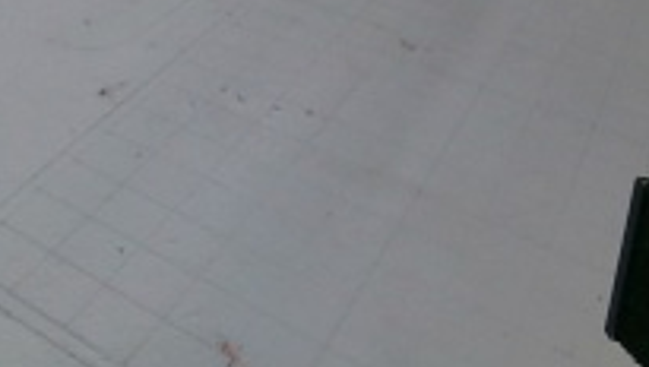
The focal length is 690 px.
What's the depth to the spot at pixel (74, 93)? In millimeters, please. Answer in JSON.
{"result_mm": 285}
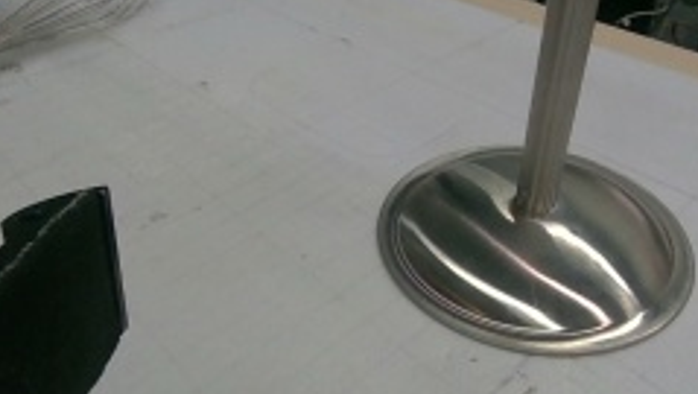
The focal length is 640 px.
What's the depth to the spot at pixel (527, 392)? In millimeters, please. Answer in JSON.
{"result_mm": 238}
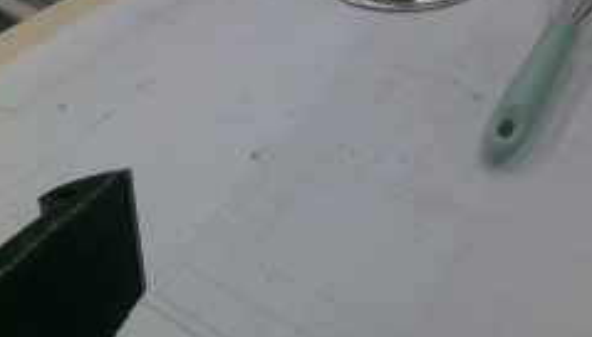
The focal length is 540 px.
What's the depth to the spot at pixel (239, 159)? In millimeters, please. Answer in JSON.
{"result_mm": 327}
